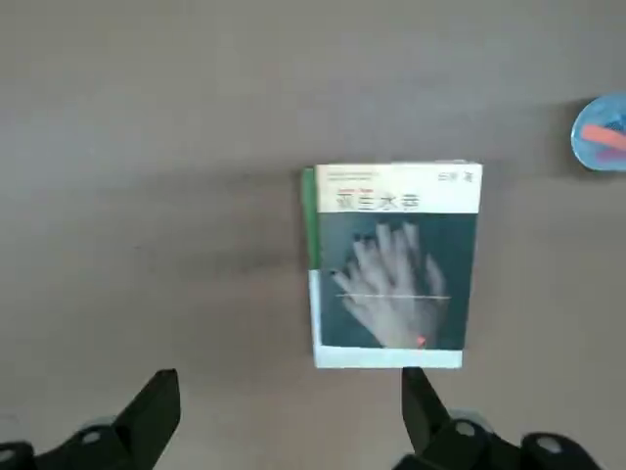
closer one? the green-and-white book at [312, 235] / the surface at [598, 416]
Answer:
The green-and-white book at [312, 235].
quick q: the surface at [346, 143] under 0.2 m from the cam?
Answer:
No.
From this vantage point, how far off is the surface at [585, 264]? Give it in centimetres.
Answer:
45.4 cm.
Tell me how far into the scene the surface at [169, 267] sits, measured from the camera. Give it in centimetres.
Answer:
49.0 cm.
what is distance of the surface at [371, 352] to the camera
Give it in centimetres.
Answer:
45.8 cm.
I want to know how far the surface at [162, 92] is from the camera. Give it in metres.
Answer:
0.439 m.
